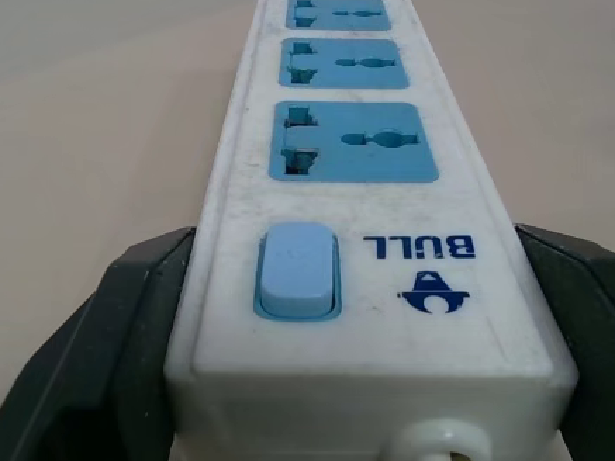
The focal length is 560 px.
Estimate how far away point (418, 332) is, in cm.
7.5
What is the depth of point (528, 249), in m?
0.089
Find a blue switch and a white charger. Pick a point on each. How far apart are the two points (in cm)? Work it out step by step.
Blue switch: pixel (296, 288), depth ≈ 7.7 cm
White charger: pixel (365, 343), depth ≈ 7.4 cm
Difference across the image ≈ 1.1 cm
Depth difference = 7.7 − 7.4 = 0.3 cm
Distance = √(difference across the image² + depth difference²) = √(1.1² + 0.3²) = 1.1 cm
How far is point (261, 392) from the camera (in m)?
0.072
